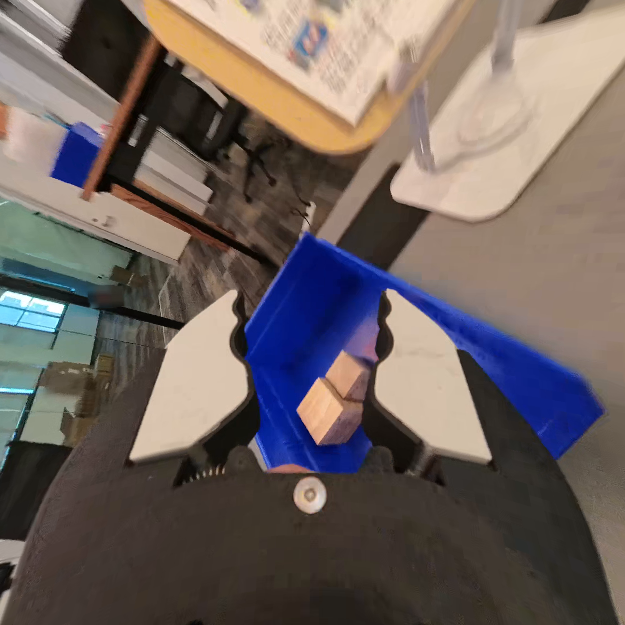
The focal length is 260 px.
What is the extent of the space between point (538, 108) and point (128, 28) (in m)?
1.554

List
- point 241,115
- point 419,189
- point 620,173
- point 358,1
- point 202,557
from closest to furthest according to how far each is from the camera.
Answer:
point 202,557 → point 358,1 → point 620,173 → point 419,189 → point 241,115

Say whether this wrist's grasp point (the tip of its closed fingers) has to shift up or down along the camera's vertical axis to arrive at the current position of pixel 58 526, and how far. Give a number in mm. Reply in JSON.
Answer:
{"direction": "down", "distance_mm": 50}

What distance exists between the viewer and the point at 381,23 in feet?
0.620

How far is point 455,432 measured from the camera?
6.4cm

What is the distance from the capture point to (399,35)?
0.615 feet

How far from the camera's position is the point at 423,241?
1.073 ft

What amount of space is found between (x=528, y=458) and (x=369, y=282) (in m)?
0.306

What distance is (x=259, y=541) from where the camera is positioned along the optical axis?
0.043 m

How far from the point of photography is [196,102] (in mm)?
2225

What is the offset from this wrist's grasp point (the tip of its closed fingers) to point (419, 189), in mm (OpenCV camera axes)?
(143, -154, 208)

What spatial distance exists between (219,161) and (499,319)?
454.6cm

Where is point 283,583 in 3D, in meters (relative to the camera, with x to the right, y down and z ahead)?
(-0.004, 0.040, 0.039)

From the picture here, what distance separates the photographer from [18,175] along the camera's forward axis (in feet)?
8.594

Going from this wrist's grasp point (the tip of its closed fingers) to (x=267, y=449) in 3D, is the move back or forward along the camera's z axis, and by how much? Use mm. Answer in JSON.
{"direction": "forward", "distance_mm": 124}

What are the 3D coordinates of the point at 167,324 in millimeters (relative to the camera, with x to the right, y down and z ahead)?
(-846, 68, 1533)

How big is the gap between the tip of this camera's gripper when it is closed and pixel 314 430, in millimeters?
199

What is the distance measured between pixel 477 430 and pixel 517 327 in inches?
8.78

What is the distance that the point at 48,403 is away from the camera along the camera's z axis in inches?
172.39

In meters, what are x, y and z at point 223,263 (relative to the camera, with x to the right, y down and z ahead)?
(-0.878, -0.485, 2.595)

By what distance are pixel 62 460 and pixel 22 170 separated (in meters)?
3.415

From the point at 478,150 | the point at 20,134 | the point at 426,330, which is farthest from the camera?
the point at 20,134

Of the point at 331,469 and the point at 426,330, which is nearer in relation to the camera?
the point at 426,330

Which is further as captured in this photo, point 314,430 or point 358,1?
point 314,430

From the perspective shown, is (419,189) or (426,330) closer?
(426,330)

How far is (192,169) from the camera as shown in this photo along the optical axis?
12.035 ft

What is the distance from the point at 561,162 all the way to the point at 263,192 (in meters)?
2.548
